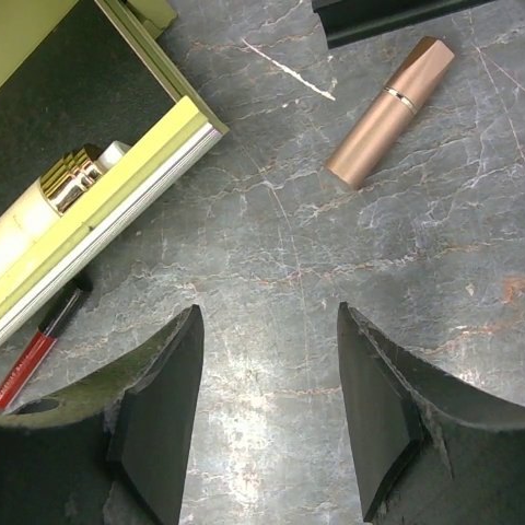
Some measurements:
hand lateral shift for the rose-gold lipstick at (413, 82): 6.8 cm to the right.
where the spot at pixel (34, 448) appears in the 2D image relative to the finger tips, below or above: Below.
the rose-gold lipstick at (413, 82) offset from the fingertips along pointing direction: 12.7 cm.
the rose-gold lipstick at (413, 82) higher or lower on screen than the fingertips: Higher.
